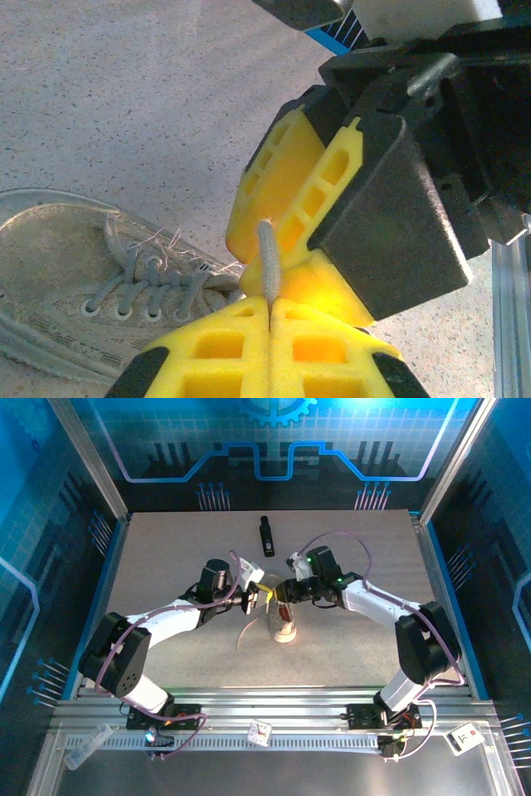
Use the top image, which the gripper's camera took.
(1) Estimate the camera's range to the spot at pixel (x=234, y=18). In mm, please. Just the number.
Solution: 511
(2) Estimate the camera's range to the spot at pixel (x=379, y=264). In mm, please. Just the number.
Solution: 86
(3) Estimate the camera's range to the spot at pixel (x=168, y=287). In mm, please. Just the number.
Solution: 165
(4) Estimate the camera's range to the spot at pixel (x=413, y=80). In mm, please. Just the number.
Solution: 81
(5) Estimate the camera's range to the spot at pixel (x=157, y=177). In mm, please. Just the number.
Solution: 279
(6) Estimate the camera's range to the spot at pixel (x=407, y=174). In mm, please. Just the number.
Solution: 78
